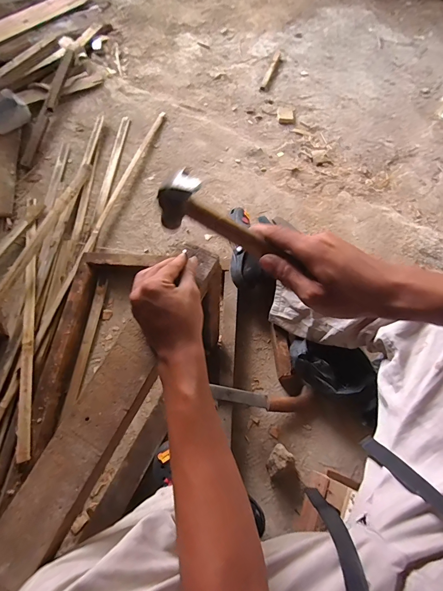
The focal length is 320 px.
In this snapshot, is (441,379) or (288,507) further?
(288,507)

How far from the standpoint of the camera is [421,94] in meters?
1.295

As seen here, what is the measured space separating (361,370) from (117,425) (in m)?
0.571

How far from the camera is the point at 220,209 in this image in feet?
3.365

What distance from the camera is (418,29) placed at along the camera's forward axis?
1.383 m

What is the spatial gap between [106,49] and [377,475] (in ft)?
5.852

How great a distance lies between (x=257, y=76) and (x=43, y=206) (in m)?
0.995

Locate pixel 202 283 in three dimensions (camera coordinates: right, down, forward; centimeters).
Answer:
(-2.5, -1.5, 42.2)

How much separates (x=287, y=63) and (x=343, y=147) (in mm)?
520

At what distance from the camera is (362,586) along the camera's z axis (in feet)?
1.105

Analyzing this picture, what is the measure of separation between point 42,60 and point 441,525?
5.700ft

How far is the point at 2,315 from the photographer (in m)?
0.902

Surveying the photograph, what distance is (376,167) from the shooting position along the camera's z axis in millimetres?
1114

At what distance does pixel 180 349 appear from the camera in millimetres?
336

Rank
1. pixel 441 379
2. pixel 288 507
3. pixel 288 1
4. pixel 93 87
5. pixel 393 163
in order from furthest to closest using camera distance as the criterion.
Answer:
pixel 288 1, pixel 93 87, pixel 393 163, pixel 288 507, pixel 441 379

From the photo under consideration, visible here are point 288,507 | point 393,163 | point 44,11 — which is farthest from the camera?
point 44,11

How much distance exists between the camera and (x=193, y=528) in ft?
0.889

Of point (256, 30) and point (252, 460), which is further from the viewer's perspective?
point (256, 30)

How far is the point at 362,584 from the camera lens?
0.339 m

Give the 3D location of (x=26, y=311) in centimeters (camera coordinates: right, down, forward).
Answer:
(-53.4, 4.3, 87.0)

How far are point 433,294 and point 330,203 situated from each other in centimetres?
80.6

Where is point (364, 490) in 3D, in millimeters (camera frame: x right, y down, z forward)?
(202, 275, 447)

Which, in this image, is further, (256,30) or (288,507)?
(256,30)
